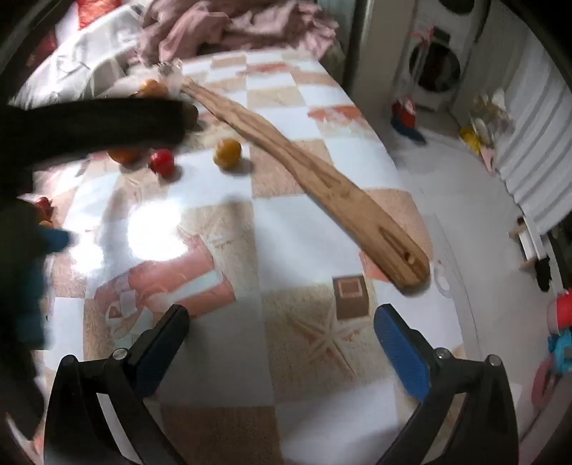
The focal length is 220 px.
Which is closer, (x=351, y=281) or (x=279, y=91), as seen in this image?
(x=351, y=281)

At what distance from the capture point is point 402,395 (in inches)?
3.41

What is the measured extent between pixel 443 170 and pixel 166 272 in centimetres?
154.2

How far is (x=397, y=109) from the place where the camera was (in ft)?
3.539

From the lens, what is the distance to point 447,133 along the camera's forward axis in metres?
1.301

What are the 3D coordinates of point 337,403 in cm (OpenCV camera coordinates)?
(2.9, 8.2, 8.8)

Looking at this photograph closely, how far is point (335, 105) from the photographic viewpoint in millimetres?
211

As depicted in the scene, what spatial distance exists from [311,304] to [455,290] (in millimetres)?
1006

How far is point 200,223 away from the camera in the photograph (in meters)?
0.138

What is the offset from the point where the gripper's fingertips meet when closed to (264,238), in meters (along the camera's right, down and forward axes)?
(-0.011, -0.040, 0.004)

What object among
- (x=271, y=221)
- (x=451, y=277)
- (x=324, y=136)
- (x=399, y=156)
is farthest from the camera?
(x=399, y=156)

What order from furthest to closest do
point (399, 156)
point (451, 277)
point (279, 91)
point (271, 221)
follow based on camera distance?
point (399, 156)
point (451, 277)
point (279, 91)
point (271, 221)

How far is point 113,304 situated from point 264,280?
0.103 metres

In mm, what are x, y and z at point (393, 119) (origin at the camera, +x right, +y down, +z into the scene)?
(748, -832, 1151)

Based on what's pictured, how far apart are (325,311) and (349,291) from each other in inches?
0.71

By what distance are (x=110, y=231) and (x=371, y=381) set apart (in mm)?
203

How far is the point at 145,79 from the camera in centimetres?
22.5

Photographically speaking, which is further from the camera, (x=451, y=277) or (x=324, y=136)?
(x=451, y=277)

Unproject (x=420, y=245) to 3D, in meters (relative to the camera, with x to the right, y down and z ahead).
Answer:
(0.096, 0.001, 0.129)

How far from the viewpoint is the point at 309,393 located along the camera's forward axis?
92mm

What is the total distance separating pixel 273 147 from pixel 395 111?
1441mm

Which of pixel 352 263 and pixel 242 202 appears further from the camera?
pixel 242 202

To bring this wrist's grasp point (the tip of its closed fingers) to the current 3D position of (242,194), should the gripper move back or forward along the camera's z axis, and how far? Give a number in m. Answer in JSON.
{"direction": "forward", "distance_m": 0.020}

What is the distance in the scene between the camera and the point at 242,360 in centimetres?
10.0

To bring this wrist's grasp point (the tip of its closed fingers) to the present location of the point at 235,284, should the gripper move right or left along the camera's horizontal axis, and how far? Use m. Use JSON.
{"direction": "left", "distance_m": 0.027}

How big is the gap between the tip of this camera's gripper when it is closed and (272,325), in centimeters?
2.1

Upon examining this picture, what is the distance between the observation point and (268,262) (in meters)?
0.126
